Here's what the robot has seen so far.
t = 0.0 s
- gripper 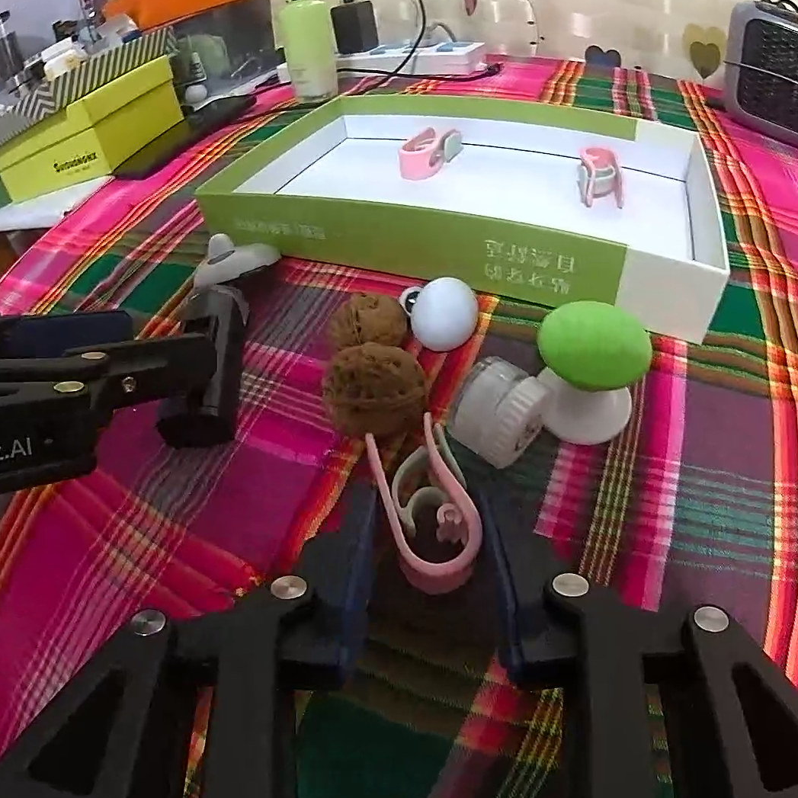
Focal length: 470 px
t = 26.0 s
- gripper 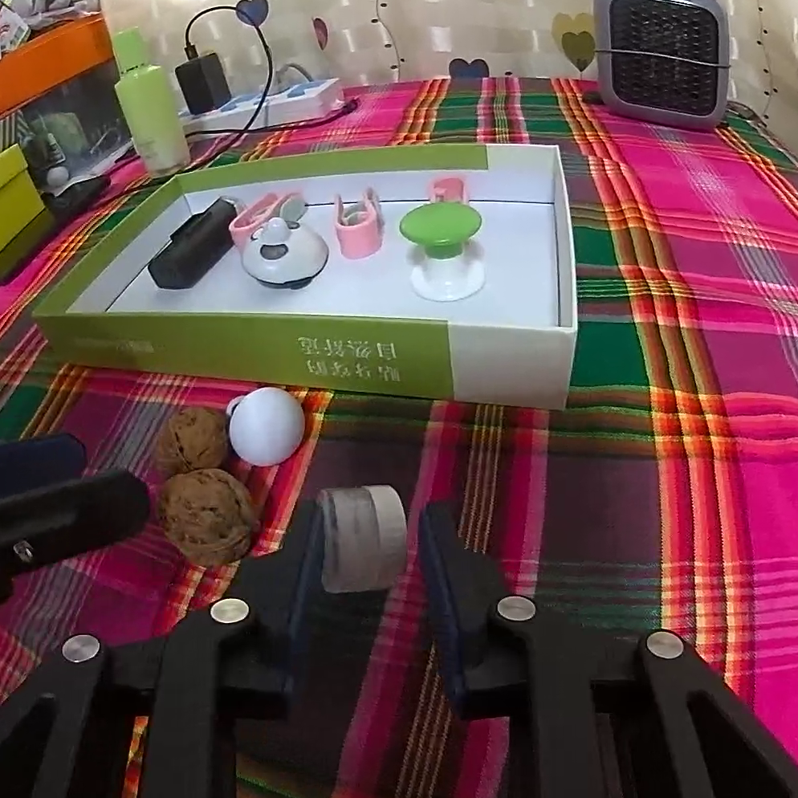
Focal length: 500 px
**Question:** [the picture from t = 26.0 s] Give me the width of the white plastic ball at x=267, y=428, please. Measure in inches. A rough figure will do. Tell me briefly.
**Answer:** It measures about 1 inch.

